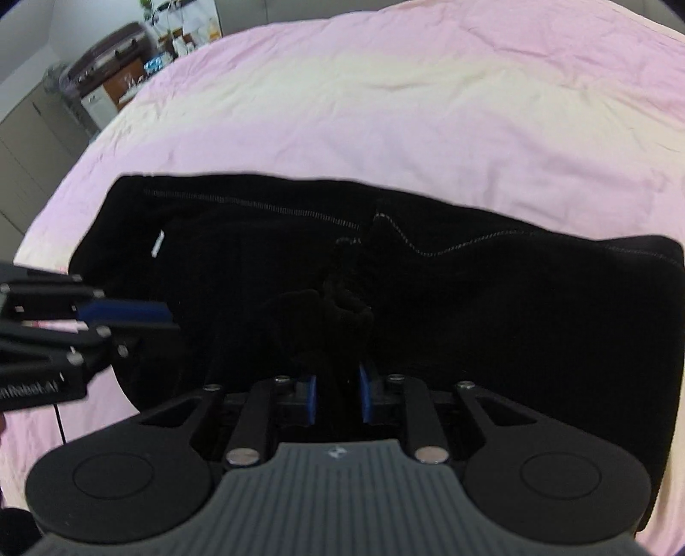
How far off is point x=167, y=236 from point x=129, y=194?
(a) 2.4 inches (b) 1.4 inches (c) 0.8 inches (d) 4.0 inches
(d) 4.0 inches
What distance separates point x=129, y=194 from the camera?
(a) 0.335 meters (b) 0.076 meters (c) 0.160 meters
(a) 0.335 meters
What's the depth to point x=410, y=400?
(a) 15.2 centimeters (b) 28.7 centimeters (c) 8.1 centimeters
(c) 8.1 centimeters
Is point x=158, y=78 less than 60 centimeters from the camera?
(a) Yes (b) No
(b) No
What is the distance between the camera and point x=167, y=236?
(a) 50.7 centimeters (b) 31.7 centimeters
(b) 31.7 centimeters
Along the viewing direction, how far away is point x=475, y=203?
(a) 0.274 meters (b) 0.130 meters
(a) 0.274 meters
